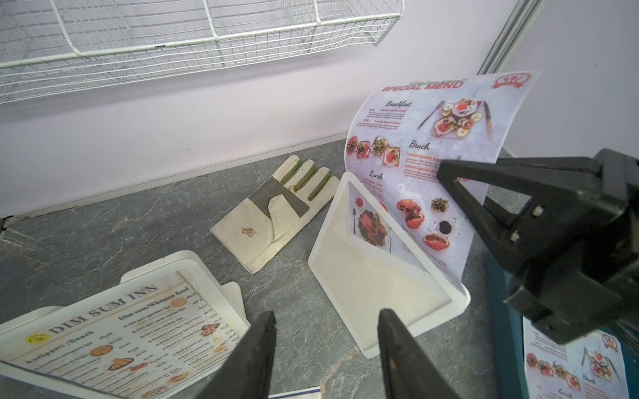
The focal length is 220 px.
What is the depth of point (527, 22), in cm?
53.1
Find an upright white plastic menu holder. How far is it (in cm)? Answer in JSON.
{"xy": [380, 279], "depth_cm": 26.4}
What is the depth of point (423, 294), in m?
0.22
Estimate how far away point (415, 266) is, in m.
0.21
